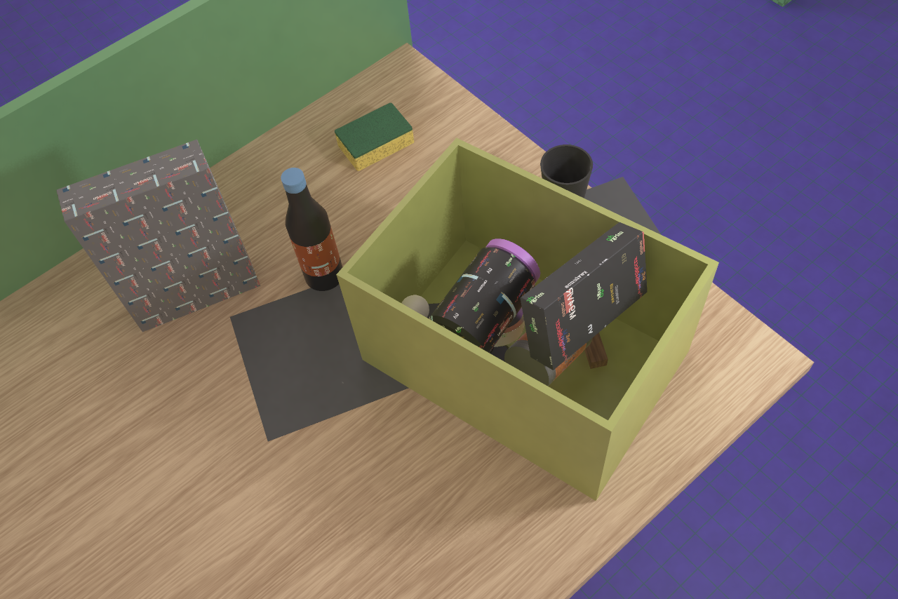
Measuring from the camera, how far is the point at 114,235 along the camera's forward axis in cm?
115.1

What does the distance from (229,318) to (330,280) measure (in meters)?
0.16

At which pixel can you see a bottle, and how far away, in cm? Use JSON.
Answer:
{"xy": [310, 233], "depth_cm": 122.8}

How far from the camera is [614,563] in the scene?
171.5 cm

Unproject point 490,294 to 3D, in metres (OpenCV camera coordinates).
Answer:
(0.051, -0.006, 1.095)

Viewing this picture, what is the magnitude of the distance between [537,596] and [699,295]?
414 mm

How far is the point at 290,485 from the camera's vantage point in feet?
3.89

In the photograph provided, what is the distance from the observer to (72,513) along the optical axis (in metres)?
1.19

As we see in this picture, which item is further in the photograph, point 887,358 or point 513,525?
point 887,358

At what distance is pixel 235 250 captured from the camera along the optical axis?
1271 millimetres

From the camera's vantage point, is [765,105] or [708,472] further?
[765,105]

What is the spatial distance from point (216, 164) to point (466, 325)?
25.17 inches

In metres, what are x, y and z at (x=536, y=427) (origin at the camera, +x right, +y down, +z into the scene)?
(0.105, 0.155, 1.081)

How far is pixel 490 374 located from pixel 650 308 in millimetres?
293

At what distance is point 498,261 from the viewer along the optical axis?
3.653 feet

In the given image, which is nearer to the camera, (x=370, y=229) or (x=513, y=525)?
(x=513, y=525)

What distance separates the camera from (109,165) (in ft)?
4.42

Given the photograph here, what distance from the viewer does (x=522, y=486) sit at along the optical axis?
116.5 cm

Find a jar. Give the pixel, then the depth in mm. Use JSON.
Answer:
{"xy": [488, 294], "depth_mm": 1095}
